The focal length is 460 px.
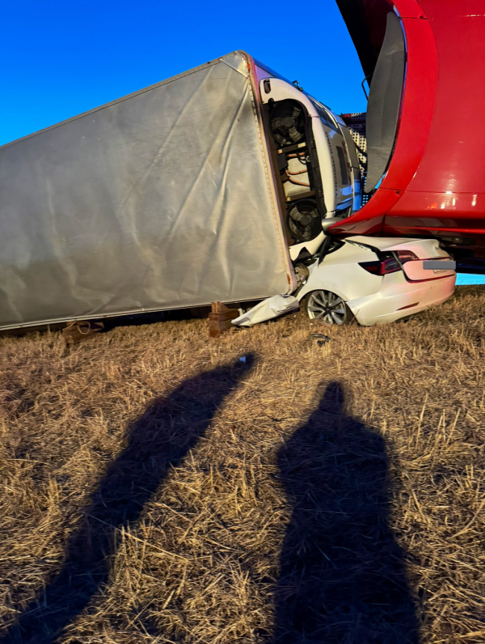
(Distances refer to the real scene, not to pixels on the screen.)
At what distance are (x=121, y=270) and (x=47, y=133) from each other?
2.00m

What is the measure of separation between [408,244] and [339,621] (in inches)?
164

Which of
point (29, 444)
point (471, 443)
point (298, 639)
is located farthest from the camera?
point (29, 444)

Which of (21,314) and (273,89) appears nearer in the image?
(273,89)

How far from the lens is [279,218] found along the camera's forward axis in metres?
5.11

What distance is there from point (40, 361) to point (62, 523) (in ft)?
10.5

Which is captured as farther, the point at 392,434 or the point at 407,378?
the point at 407,378

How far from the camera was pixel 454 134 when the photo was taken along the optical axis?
13.9 feet

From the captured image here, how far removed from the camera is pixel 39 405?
12.3ft

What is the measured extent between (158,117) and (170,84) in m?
0.37

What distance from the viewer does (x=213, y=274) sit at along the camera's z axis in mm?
5395

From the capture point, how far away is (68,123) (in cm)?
563

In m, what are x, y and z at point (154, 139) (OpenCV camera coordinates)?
(-1.01, -2.10, 5.23)

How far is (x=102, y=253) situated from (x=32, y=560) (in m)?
4.17

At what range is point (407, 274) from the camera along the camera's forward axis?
4895mm

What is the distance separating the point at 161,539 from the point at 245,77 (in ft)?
15.2

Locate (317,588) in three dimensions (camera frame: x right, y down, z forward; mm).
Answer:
(287, 1016, 1735)

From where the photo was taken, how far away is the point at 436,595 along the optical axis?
1638 mm

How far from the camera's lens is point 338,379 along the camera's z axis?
147 inches

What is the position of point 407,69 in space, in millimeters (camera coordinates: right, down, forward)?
(1576, -2403, 4336)

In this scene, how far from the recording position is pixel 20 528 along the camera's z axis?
88.0 inches

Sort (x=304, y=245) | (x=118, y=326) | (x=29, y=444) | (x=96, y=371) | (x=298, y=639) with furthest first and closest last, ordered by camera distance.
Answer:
(x=118, y=326) > (x=304, y=245) > (x=96, y=371) > (x=29, y=444) > (x=298, y=639)
